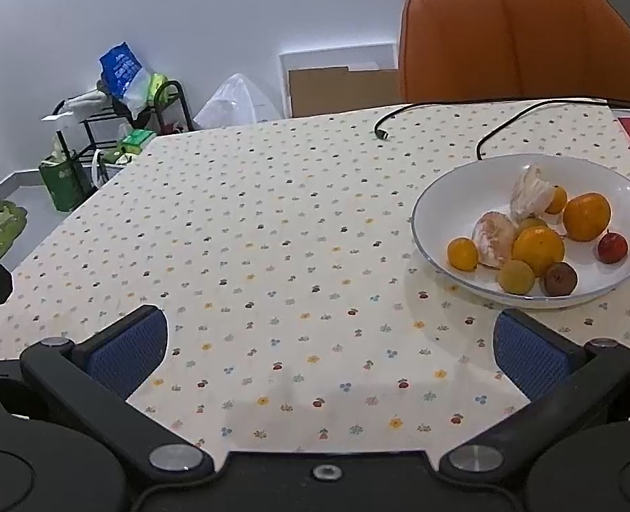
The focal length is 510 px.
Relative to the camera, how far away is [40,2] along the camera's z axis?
6.391ft

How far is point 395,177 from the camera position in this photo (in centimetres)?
54.3

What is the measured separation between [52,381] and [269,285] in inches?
14.31

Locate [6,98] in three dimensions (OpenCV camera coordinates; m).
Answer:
(-1.693, -0.799, 2.332)

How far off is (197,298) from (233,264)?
5.2 cm

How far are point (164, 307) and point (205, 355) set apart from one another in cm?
8.2

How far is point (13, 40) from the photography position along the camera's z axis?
82.79 inches

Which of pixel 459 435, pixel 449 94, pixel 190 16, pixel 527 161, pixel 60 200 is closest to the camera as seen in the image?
pixel 459 435

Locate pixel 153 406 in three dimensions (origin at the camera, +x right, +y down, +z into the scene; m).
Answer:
(-0.115, 0.110, 0.345)

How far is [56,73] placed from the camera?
7.096 ft

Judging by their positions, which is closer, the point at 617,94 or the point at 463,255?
the point at 463,255

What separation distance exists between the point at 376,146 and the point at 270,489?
1.947 feet

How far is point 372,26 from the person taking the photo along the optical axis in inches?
68.00

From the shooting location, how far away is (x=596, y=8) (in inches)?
27.86

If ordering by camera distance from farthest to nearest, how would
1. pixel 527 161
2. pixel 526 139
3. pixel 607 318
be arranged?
pixel 526 139 > pixel 527 161 > pixel 607 318

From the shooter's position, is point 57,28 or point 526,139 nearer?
point 526,139

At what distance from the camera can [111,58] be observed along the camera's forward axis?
185.0cm

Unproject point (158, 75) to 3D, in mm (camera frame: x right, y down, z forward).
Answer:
(-653, -730, 1955)

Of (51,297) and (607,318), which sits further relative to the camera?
(51,297)

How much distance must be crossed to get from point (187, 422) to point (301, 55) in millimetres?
1739

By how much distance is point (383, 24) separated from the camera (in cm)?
171.4

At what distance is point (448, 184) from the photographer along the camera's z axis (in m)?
0.45

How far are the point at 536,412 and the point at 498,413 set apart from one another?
0.811ft
